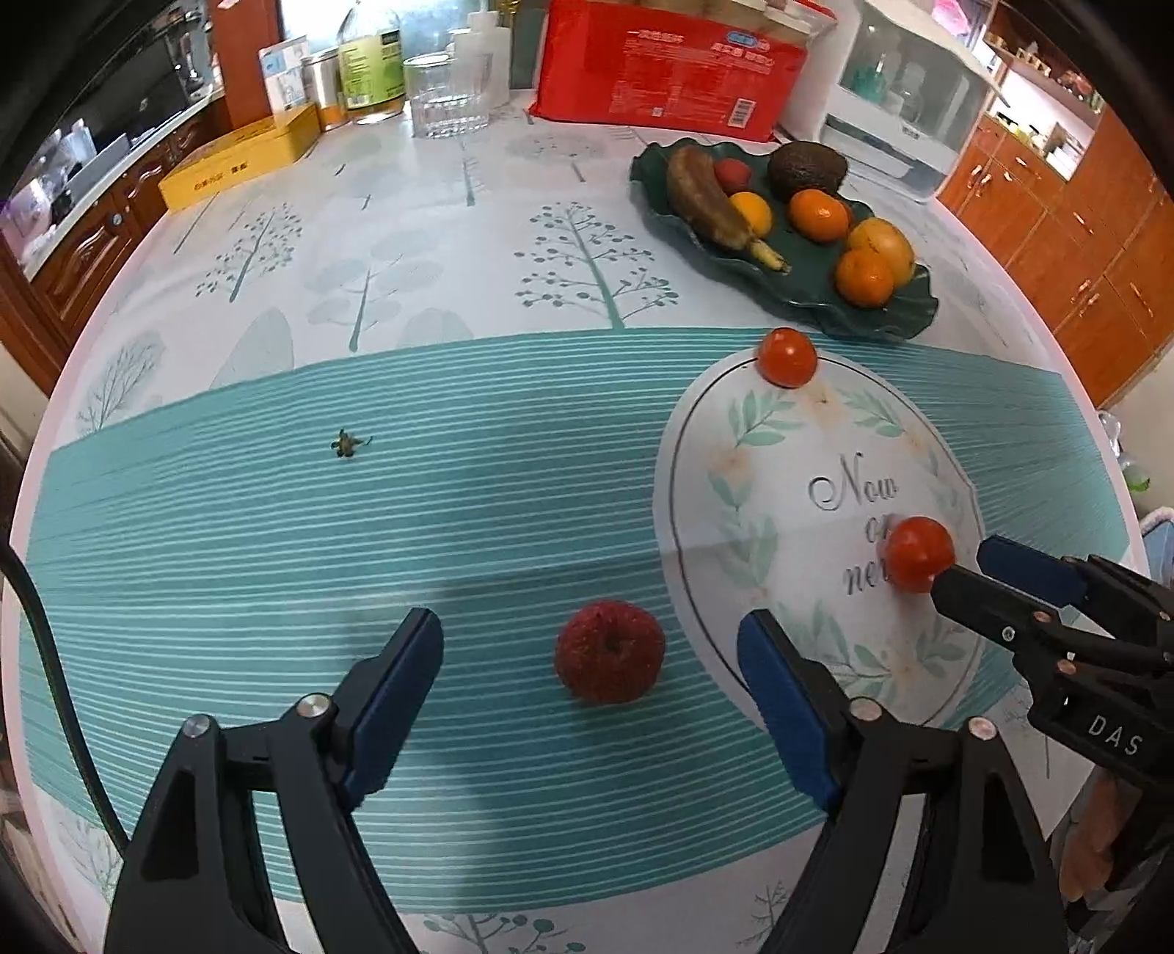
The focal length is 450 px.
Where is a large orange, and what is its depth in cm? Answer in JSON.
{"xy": [862, 269], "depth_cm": 21.3}
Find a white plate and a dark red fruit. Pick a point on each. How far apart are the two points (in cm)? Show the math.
White plate: pixel (776, 494), depth ≈ 17.6 cm
Dark red fruit: pixel (609, 654), depth ≈ 11.8 cm
Offset in the image plane ≈ 8.5 cm
Depth offset = 17.6 − 11.8 = 5.8 cm
Distance = √(offset in the image plane² + depth offset²) = √(8.5² + 5.8²) = 10.3 cm
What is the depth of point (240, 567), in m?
0.14
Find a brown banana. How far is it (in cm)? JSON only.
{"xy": [698, 200], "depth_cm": 21.7}
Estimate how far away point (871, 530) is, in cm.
17.4
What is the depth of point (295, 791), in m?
0.05
